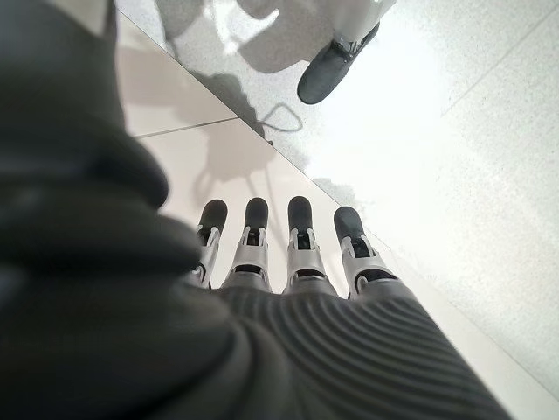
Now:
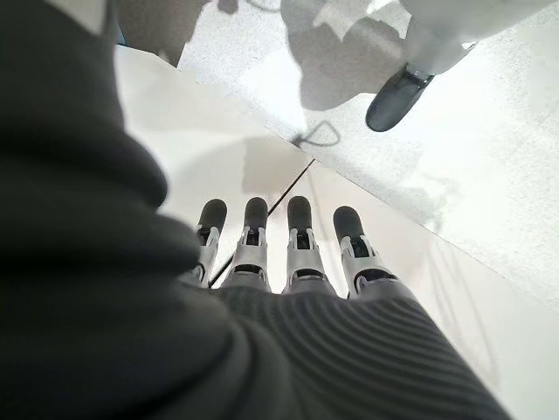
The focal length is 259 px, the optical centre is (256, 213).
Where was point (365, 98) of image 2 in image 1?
[297, 65]
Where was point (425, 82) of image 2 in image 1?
[351, 57]
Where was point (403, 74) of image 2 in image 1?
[332, 45]
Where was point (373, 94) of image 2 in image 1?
[307, 63]
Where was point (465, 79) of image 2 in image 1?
[386, 63]
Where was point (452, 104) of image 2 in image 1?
[372, 86]
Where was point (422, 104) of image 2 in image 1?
[346, 81]
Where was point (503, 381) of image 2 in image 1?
hidden
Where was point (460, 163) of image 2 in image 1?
[372, 144]
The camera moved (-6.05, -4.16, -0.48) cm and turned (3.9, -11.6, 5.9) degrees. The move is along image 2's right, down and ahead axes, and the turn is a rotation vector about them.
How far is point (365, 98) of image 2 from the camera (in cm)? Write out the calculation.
Match in image 1: (297, 65)
Lens distortion: small
Without the rotation = (297, 65) rotated by (-3.9, 11.6, -5.9) degrees = (335, 75)
Shift in x = 335 - 365 = -30 px
Pixels from centre = 335 - 256 = 79 px
Depth = (focal length · move right - pixels from centre · move ahead) / shift = (259 · (-6.05) - 79 · (-0.48)) / (-30) = (-1566.95 - (-37.92)) / (-30) = -1529.03 / (-30) = 51.0 cm
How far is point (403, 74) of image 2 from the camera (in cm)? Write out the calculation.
Match in image 1: (332, 45)
Lens distortion: small
Without the rotation = (332, 45) rotated by (-3.9, 11.6, -5.9) degrees = (370, 48)
Shift in x = 370 - 403 = -33 px
Pixels from centre = 370 - 256 = 114 px
Depth = (focal length · move right - pixels from centre · move ahead) / shift = (259 · (-6.05) - 114 · (-0.48)) / (-33) = (-1566.95 - (-54.72)) / (-33) = -1512.23 / (-33) = 45.8 cm
